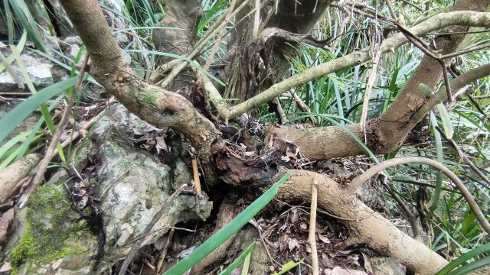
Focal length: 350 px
Q: To grasp the thin stick near (54,137), what opening width is needed? A rough figure will do. Write numbers in words.
A: Fifteen millimetres
Q: In this picture, how far from the camera is the thin stick near (54,137)? A rough figure will do. Write numbers in words.
A: Seven hundred ninety-six millimetres
Q: How long is the thin stick near (54,137) in actual size? A rough figure will do. Write numbers in words.
A: Three hundred seventy millimetres
